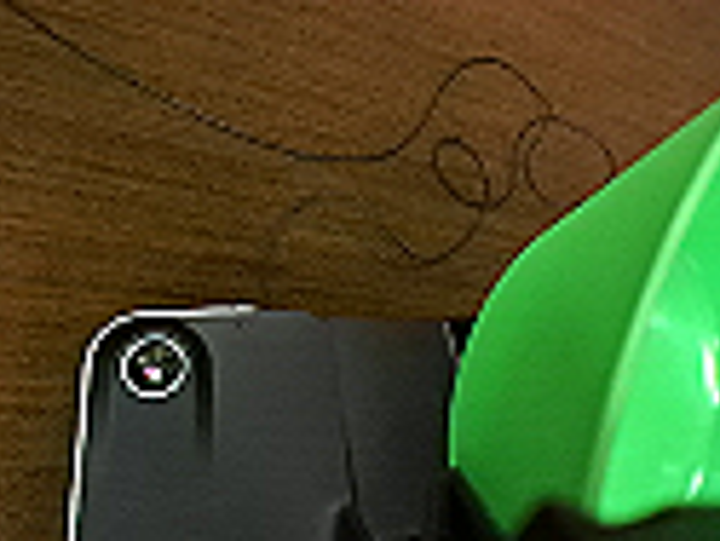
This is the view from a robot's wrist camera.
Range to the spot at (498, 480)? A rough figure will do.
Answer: 12cm
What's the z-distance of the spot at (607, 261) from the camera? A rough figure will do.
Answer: 11cm
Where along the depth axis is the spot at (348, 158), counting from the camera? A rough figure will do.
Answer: 98cm
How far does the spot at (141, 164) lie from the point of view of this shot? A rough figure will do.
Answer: 81cm
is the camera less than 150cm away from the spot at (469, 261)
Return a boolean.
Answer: True
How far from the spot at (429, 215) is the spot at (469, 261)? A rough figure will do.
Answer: 12cm
